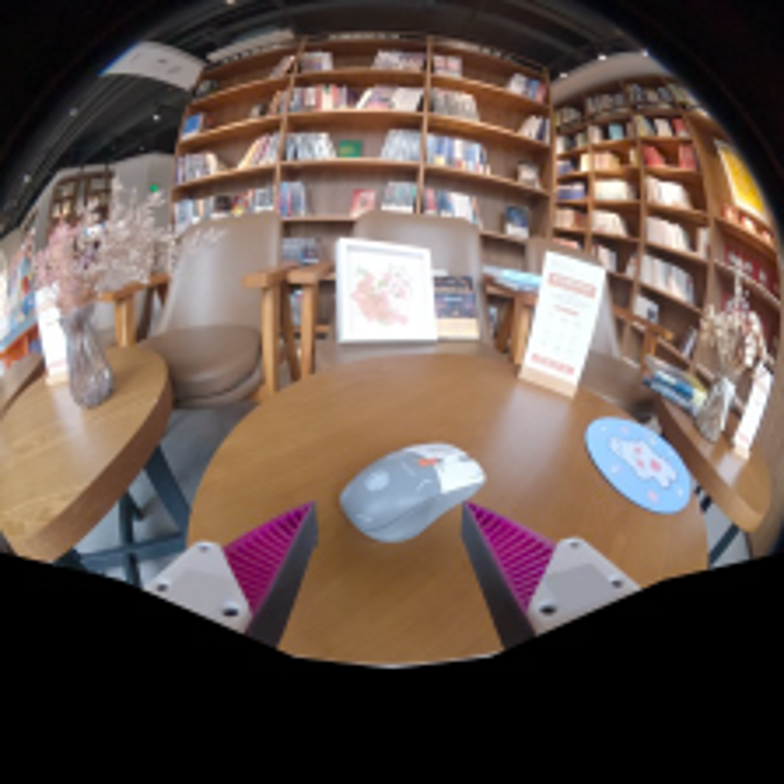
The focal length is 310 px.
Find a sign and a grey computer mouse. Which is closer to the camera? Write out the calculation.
Sign: pixel (568, 292), depth ~ 39.9 cm
Grey computer mouse: pixel (404, 491), depth ~ 21.6 cm
Depths: 21.6 < 39.9
Answer: grey computer mouse
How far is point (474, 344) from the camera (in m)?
0.886
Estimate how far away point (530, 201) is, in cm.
172.7
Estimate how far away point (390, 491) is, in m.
0.217
